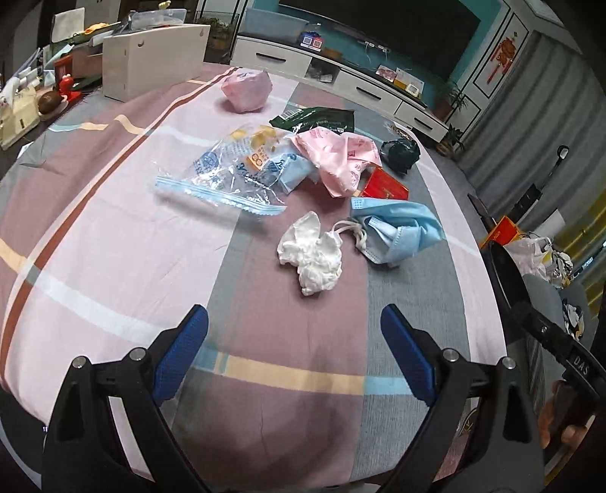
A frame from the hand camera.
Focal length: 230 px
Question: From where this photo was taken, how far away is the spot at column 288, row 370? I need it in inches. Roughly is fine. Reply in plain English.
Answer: The range from the camera to the spot at column 288, row 370 is 5 inches.

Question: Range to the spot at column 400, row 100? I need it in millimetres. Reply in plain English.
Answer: The camera is separated from the spot at column 400, row 100 by 1582 millimetres.

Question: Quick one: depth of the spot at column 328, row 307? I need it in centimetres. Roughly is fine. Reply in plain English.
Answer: The spot at column 328, row 307 has a depth from the camera of 17 centimetres.

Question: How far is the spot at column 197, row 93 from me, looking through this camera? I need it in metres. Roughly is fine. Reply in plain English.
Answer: Along the camera's viewing axis, the spot at column 197, row 93 is 0.31 metres out.

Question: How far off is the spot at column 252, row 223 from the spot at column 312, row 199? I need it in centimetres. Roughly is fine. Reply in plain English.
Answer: The estimated distance from the spot at column 252, row 223 to the spot at column 312, row 199 is 7 centimetres.

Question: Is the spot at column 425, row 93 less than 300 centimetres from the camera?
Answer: Yep

